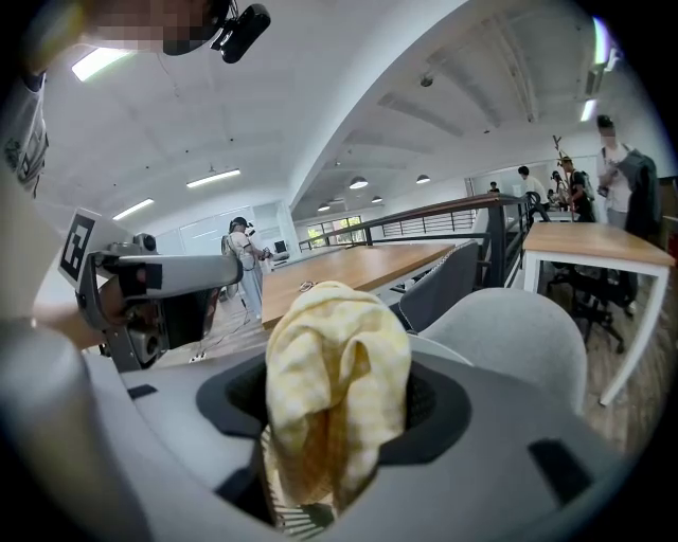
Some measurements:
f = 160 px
Comparing the spot at pixel <403, 249> with the spot at pixel <473, 185>, the nearer to the camera is the spot at pixel <403, 249>.
Seen from the camera, the spot at pixel <436, 164> lies at a depth of 4.40 m.
Looking through the camera, the spot at pixel <390, 251> is about 0.95 m away.
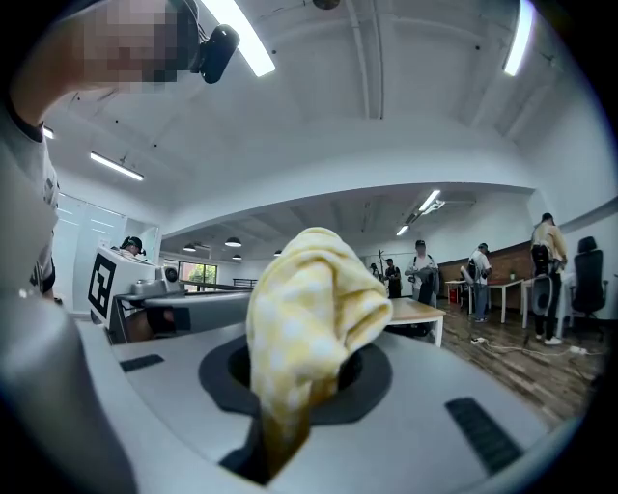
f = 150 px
Comparing the spot at pixel <359, 202> with the spot at pixel <188, 226>, the nearer to the camera is the spot at pixel <188, 226>.
Seen from the camera, the spot at pixel <326, 218> lies at a depth of 5.31 m.
Looking through the camera, the spot at pixel <383, 170> is about 1.40 m away.
